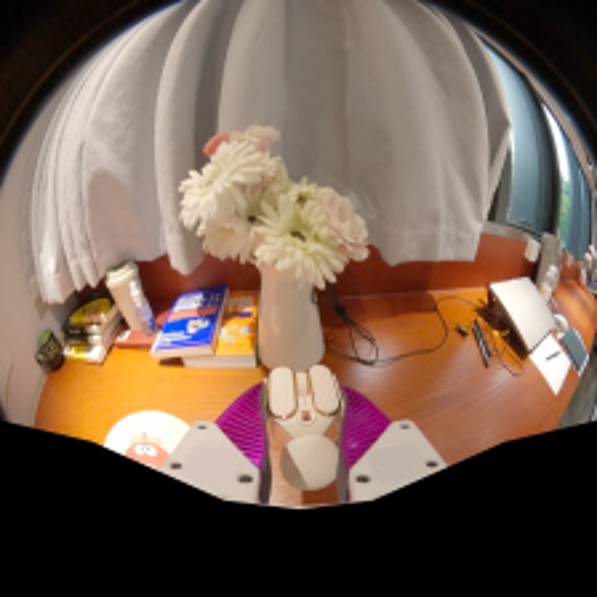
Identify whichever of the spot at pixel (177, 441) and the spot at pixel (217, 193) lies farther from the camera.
spot at pixel (177, 441)
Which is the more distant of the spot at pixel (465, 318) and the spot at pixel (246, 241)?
spot at pixel (465, 318)
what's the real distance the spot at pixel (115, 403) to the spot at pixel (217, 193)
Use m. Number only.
0.441
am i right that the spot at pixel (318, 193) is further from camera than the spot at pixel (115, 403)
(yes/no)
No.
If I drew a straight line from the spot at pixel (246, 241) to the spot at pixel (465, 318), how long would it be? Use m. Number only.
0.593
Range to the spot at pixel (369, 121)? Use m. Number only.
0.312
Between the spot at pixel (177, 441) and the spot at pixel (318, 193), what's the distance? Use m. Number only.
0.412
